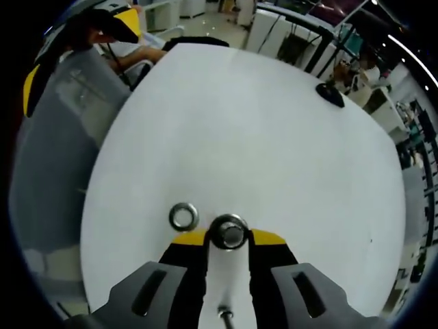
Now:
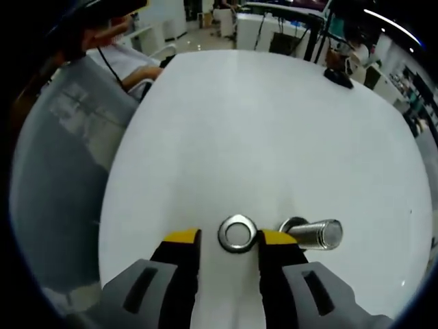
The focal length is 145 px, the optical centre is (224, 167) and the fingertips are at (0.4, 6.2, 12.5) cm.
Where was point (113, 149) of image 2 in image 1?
[105, 126]
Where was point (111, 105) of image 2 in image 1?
[106, 91]
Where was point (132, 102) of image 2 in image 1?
[125, 90]
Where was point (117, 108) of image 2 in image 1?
[111, 94]
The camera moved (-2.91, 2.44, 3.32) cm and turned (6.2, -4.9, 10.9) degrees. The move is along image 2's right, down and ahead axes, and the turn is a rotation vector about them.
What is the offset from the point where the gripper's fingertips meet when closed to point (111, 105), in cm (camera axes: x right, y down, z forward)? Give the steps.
In image 1: (106, 91)
Lens distortion: significant, but it mostly cancels in the depth
With the camera's turn undone = (106, 91) rotated by (-6.2, 4.9, -10.9) degrees = (120, 134)
Parallax in y = 134 − 105 = 29 px
Pixels from centre = 134 − 167 = -33 px
Depth = (focal length × move down − pixels from centre × move ahead) ÷ parallax = (145 × 2.44 − (-33) × 3.32) ÷ 29 = (353.8 − (-109.56)) ÷ 29 = 463.36 ÷ 29 = 16.0 cm
Right of the camera ≈ -17.8 cm
Down from the camera ≈ -9.6 cm
From the fingertips = (right, down, depth) − fingertips = (-17.8, -9.6, 16.0) − (0.4, 6.2, 12.5) = (-18.2, -15.8, 3.5) cm
Would the fingertips close on that exact spot? no
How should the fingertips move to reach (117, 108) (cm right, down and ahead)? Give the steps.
In image 1: (111, 94)
Lens distortion: significant, but it mostly cancels in the depth
With the camera's turn undone = (111, 94) rotated by (-6.2, 4.9, -10.9) degrees = (124, 135)
Parallax in y = 135 − 108 = 27 px
Pixels from centre = 135 − 167 = -32 px
Depth = (focal length × move down − pixels from centre × move ahead) ÷ parallax = (145 × 2.44 − (-32) × 3.32) ÷ 27 = (353.8 − (-106.24)) ÷ 27 = 460.04 ÷ 27 = 17.0 cm
Right of the camera ≈ -17.1 cm
Down from the camera ≈ -9.3 cm
From the fingertips = (right, down, depth) − fingertips = (-17.1, -9.3, 17.0) − (0.4, 6.2, 12.5) = (-17.5, -15.5, 4.5) cm
Would the fingertips close on that exact spot? no
